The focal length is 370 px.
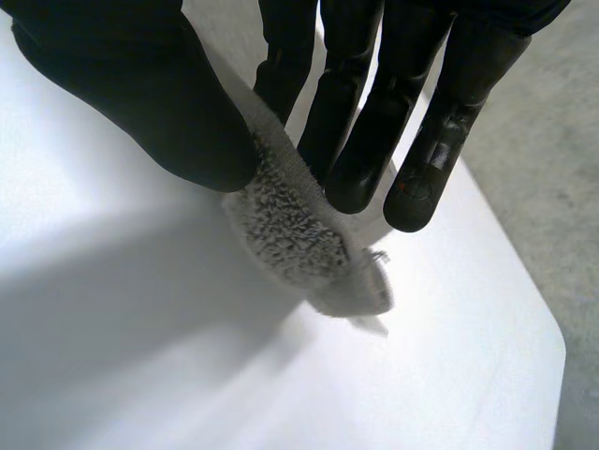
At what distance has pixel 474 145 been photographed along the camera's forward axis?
0.66 m

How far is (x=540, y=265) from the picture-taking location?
2.117ft

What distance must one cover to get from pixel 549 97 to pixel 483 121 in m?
0.10

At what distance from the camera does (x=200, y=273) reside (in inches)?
9.06

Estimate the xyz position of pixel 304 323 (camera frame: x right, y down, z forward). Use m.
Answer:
(0.006, 0.074, 0.268)

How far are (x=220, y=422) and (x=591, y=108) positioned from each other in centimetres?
66.0

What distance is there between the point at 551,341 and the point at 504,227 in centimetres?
20.2

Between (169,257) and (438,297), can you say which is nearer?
(169,257)

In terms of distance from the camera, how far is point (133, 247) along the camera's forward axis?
8.24 inches

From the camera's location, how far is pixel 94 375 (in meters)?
0.17

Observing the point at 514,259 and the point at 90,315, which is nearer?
the point at 90,315

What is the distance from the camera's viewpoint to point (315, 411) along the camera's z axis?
0.24m

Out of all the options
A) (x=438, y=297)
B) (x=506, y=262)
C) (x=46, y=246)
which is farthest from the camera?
(x=506, y=262)

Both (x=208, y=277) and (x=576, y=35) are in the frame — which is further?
(x=576, y=35)

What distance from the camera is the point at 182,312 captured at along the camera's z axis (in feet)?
0.70

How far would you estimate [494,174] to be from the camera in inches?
25.75

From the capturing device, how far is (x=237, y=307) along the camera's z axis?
23.8 cm

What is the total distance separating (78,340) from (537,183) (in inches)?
27.03

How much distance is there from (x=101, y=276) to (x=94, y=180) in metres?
0.06

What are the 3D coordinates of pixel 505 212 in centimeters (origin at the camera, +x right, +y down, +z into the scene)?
(37.7, -1.7, 65.8)

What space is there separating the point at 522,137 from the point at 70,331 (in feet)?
2.24

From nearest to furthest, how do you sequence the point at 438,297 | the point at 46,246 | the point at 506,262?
the point at 46,246 < the point at 438,297 < the point at 506,262

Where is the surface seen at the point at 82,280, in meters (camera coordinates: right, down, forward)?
(-0.109, 0.030, 0.187)
